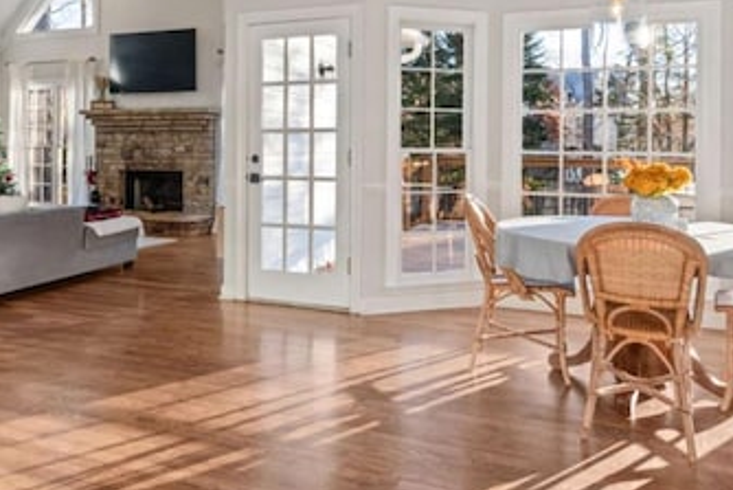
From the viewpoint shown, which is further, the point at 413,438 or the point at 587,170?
the point at 587,170

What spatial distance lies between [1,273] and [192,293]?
1362mm

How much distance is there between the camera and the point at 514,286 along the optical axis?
11.2 feet

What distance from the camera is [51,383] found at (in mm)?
3332

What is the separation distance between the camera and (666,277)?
102 inches

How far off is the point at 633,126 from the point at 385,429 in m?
2.85

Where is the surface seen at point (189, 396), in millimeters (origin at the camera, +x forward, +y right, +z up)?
(3177, -803, -670)

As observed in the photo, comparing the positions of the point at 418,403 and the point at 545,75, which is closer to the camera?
the point at 418,403

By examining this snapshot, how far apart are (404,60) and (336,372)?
7.42 feet

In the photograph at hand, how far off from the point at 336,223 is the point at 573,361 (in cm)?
188

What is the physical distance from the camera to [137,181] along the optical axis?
30.7 feet

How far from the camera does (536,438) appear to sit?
2793 mm

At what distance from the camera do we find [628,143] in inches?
180

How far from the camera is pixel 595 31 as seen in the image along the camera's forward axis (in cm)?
454

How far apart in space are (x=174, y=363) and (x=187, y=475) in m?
1.26

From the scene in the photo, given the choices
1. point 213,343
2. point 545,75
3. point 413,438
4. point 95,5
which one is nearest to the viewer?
point 413,438

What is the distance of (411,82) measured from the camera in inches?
185

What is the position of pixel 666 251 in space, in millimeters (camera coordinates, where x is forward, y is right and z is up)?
(2552, 1094, -13)

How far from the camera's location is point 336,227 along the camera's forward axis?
4792 mm

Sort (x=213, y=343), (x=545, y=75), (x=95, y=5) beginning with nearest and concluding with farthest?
(x=213, y=343), (x=545, y=75), (x=95, y=5)

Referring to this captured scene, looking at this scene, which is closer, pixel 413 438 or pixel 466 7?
pixel 413 438

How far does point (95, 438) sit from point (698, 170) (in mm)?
3791

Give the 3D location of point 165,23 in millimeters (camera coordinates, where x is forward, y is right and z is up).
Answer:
(8986, -2754, 3045)
